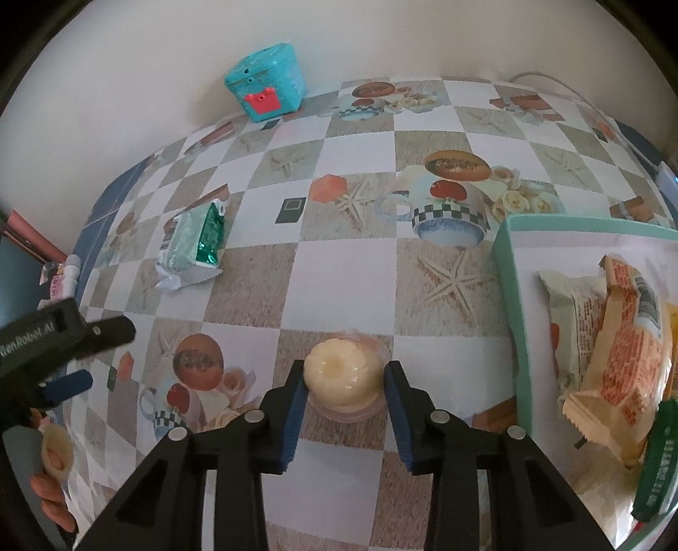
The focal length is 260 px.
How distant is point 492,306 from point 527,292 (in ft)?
0.079

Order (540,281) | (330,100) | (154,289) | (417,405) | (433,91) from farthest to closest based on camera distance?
1. (330,100)
2. (433,91)
3. (154,289)
4. (540,281)
5. (417,405)

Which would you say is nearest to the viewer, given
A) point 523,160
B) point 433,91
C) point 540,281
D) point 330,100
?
point 540,281

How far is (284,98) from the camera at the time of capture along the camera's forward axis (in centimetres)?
24.3

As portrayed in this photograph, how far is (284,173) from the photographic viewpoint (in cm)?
21.0

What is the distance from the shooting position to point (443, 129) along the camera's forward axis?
19.1 centimetres

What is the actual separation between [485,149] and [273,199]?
0.187 meters

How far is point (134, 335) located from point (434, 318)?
18.8 centimetres

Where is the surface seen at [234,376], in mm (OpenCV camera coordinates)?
(-69, 49, 149)

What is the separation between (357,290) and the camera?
152 mm

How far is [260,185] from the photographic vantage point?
0.212 meters

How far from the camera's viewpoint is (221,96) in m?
0.286

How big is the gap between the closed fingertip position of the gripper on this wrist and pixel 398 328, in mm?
36

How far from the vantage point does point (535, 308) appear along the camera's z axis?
11.8 centimetres

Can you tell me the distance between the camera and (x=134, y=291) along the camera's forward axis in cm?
21.0

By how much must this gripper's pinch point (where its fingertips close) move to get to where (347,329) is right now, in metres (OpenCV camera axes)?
(0.001, -0.020, 0.015)

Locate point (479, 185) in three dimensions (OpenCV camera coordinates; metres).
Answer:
(0.100, -0.083, 0.160)

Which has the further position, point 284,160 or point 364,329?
point 284,160

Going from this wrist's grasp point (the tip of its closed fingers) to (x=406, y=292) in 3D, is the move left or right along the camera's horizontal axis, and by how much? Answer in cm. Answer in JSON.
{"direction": "right", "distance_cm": 3.4}

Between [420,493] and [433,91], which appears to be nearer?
[420,493]

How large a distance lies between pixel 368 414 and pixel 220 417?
0.095 meters

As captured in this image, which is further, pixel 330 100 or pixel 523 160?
pixel 330 100

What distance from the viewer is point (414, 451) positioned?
64mm

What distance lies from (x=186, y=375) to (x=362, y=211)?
0.564 ft

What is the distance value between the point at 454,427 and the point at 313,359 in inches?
2.37

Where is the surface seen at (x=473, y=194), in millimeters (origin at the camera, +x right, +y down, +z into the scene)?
(92, -74, 158)

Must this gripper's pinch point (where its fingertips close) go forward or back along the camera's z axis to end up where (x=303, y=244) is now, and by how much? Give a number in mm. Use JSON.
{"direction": "forward", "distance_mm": 44}
